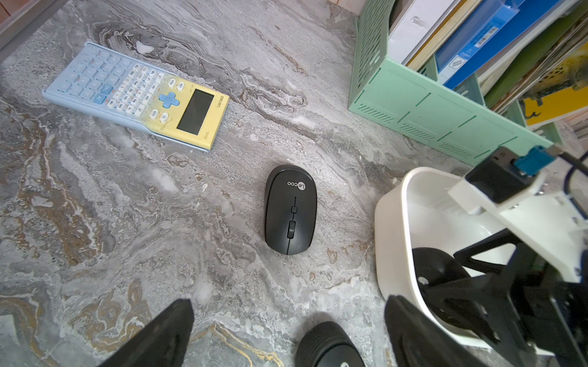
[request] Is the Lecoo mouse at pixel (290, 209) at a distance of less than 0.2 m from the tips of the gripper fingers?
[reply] yes
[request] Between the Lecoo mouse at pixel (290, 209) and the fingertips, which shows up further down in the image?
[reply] the fingertips
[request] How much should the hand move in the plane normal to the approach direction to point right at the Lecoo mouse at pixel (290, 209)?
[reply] 0.001 m right; 0.028 m down
